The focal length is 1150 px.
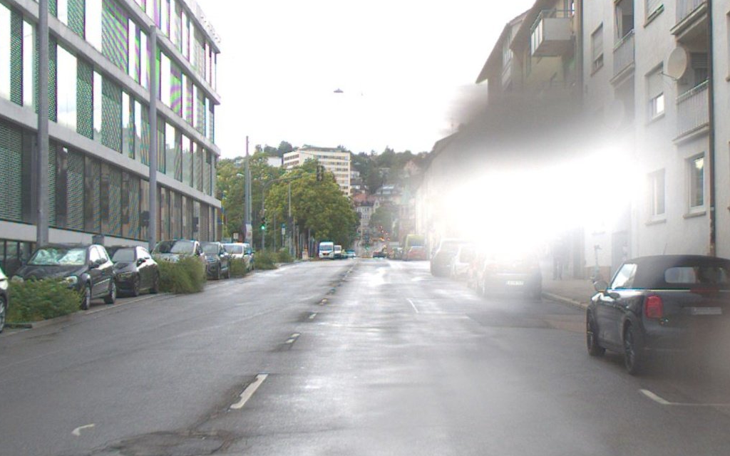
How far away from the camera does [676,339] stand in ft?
45.2

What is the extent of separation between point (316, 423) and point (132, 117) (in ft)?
157

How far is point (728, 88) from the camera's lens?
25.6 m

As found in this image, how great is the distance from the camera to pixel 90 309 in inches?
1054

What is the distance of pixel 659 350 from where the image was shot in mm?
13894

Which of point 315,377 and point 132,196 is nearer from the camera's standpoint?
point 315,377

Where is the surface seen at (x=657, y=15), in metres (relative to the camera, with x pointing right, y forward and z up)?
(8.19, 32.01, 5.68)

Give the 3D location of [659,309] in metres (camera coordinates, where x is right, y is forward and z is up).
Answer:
(3.61, 13.93, -0.95)

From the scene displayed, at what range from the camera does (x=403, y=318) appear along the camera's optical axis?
75.6ft

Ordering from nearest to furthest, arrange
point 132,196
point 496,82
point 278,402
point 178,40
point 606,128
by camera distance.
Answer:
point 278,402
point 606,128
point 132,196
point 178,40
point 496,82

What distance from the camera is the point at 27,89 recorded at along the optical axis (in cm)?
3892

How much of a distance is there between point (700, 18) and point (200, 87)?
2069 inches

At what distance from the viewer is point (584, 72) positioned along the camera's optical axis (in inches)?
1699

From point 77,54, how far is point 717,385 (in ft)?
121

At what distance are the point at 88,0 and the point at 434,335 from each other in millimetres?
32687

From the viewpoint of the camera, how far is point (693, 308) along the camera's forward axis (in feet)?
44.5

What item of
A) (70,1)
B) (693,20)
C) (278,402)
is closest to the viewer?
(278,402)

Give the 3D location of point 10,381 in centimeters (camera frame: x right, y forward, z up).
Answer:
(-392, 1290, -162)

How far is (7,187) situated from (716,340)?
2793cm

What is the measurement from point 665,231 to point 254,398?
72.8 ft

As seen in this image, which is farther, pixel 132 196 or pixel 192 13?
pixel 192 13

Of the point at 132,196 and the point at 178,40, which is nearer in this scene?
the point at 132,196

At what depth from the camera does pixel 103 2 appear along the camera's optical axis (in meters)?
50.0
